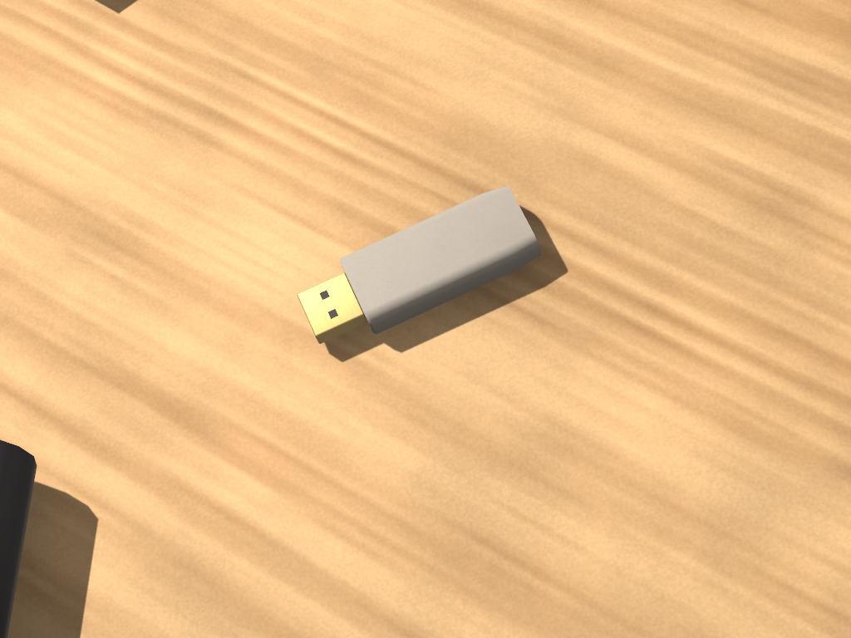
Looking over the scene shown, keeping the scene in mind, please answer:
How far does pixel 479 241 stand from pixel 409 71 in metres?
0.057

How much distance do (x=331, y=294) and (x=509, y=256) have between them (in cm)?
4.1

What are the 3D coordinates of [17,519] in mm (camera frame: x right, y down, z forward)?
(-87, 43, 387)

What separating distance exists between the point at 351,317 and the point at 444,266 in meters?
0.024

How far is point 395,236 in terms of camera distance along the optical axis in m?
0.408

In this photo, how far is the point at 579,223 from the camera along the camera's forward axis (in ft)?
1.352

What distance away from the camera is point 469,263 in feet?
1.318

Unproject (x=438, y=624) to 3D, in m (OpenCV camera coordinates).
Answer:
(0.003, 0.064, 0.377)

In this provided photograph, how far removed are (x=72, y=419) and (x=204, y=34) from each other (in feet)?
0.346

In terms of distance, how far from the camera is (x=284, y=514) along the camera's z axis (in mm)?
393

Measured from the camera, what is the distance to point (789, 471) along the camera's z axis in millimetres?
379

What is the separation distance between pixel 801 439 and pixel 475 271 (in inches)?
3.14

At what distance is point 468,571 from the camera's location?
381 millimetres

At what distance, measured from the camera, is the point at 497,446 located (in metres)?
0.392

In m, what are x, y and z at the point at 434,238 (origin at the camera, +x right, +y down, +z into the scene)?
(0.002, -0.018, 0.406)

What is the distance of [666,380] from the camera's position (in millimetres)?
392

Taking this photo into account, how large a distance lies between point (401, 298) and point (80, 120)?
102 millimetres

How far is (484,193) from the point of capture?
410 mm

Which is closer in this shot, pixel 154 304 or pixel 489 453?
pixel 489 453
